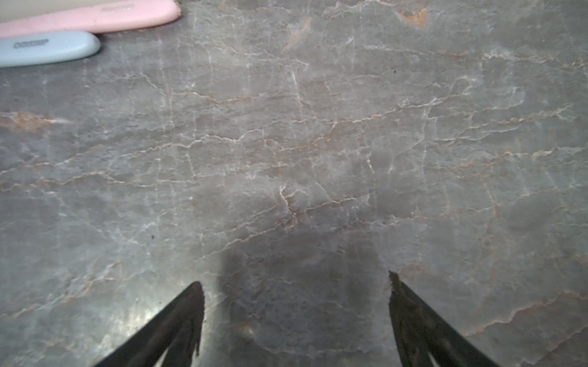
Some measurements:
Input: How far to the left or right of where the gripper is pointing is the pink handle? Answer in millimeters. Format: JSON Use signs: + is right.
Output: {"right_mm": -102}
